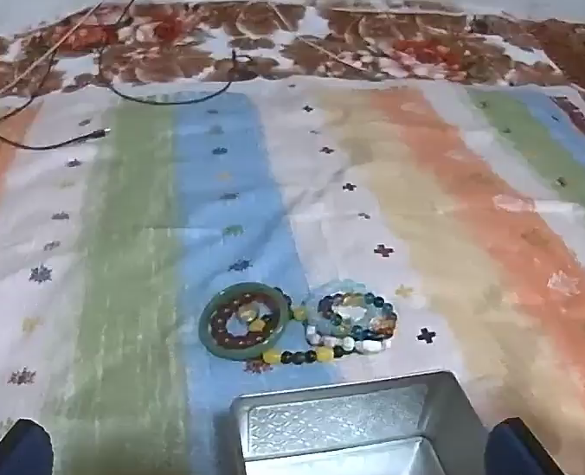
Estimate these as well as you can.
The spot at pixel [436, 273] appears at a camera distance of 19.5 inches.
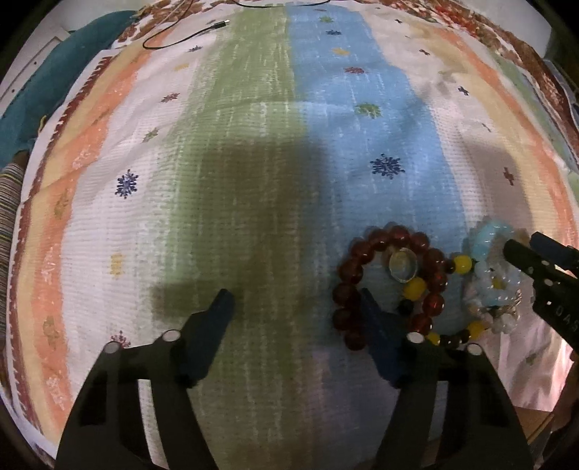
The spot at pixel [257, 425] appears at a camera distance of 3.5 inches.
